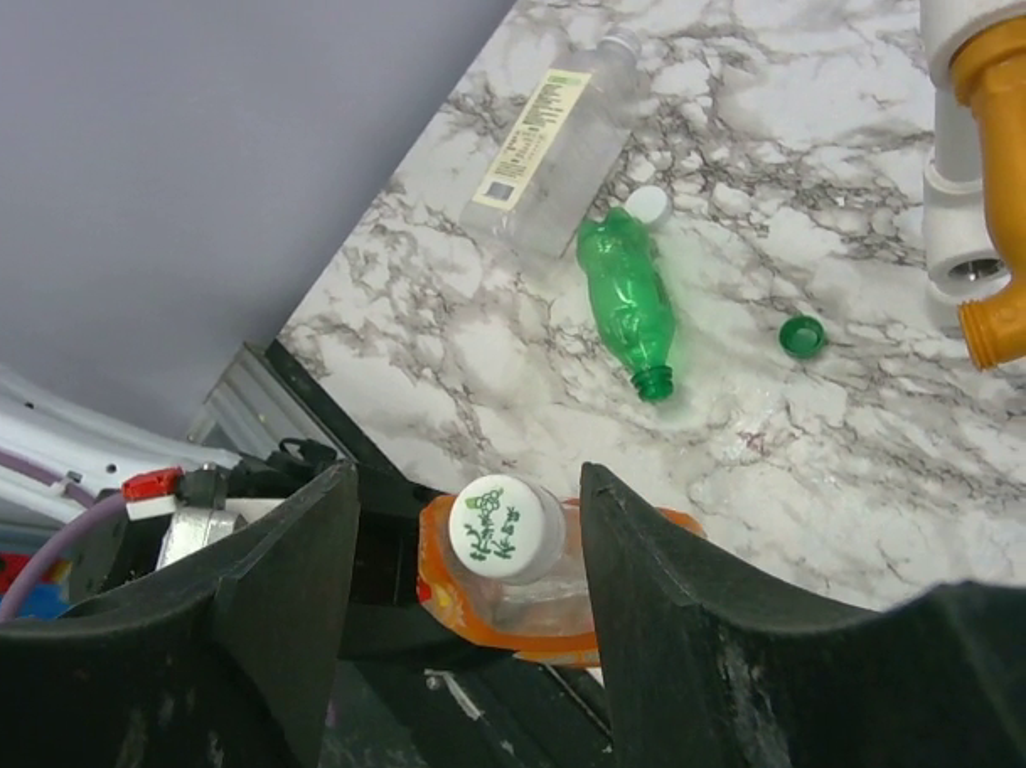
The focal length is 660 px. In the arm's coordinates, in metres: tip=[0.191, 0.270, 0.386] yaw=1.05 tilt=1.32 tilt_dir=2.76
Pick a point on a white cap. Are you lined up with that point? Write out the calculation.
White cap: pixel (507, 524)
Going straight down, the gripper lands at: (544, 515)
Gap right in the picture ≈ -0.010 m
Gap up in the picture ≈ -0.001 m
Picture right, in the arm's axes = (cos(yaw), sin(yaw)) = (cos(1.05), sin(1.05)) = (0.498, 0.867)
Picture up, in the arm's axes = (-sin(yaw), cos(yaw)) = (-0.867, 0.498)
Move = gap right * picture right + gap up * picture up = -0.010 * (0.498, 0.867) + (-0.001) * (-0.867, 0.498) = (-0.004, -0.009) m
Goal = tip + move = (0.191, 0.270) + (-0.004, -0.009) = (0.187, 0.261) m
Distance to move = sqrt((-0.004)^2 + (-0.009)^2) = 0.010 m
Lined up (within 0.02 m)? 0.010 < 0.02, so yes
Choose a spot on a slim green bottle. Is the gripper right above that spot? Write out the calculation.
Slim green bottle: pixel (615, 250)
Going straight down, the gripper lands at: (544, 515)
Gap right in the picture ≈ -0.051 m (measured parallel to the ground, though from here the point appears right of the landing spot)
Gap up in the picture ≈ 0.272 m
Picture right, in the arm's axes = (cos(yaw), sin(yaw)) = (cos(1.05), sin(1.05)) = (0.498, 0.867)
Picture up, in the arm's axes = (-sin(yaw), cos(yaw)) = (-0.867, 0.498)
Move = gap right * picture right + gap up * picture up = -0.051 * (0.498, 0.867) + 0.272 * (-0.867, 0.498) = (-0.261, 0.091) m
Goal = tip + move = (0.191, 0.270) + (-0.261, 0.091) = (-0.070, 0.361) m
Distance to move = sqrt((-0.261)^2 + 0.091^2) = 0.276 m
Lined up (within 0.02 m)? 0.276 >= 0.02, so no
